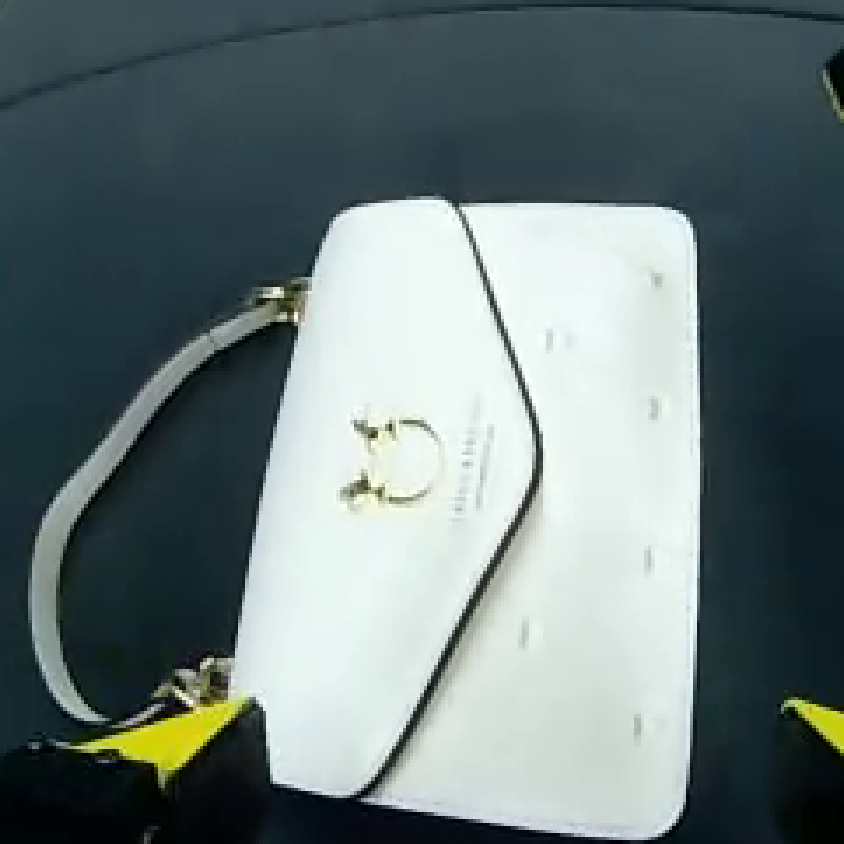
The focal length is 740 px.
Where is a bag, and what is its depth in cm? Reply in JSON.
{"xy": [467, 621], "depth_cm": 20.1}
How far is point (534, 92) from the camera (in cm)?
34.7
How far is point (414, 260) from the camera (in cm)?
24.2
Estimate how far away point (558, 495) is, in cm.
21.3
